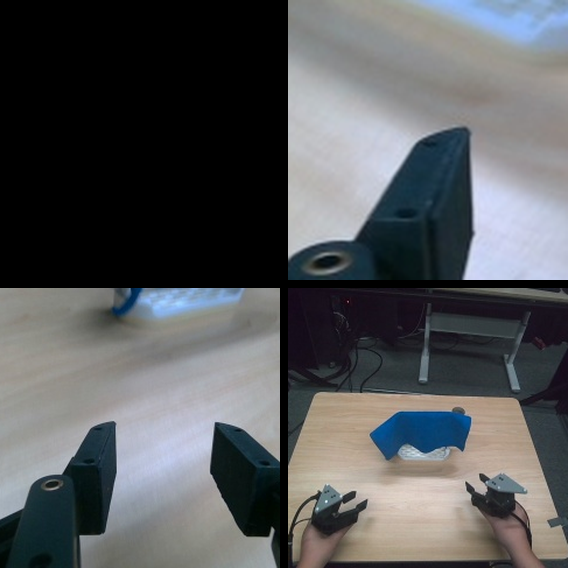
The surface at column 507, row 227 and the surface at column 490, row 47: which one is nearer to the camera? Format: JSON
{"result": "surface at column 507, row 227"}
The surface at column 389, row 256 and the surface at column 421, row 10: which one is nearer to the camera? Format: JSON
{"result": "surface at column 389, row 256"}
The surface at column 552, row 37 and the surface at column 335, row 219: which one is nearer to the camera? Format: JSON
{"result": "surface at column 335, row 219"}
Along the viewing direction, how far away is the surface at column 357, row 136? Measure in cm. Format: JSON
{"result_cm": 22.3}
distance from the surface at column 389, row 256 to the surface at column 335, row 219? Measure in cm. Format: JSON
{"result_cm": 12.3}
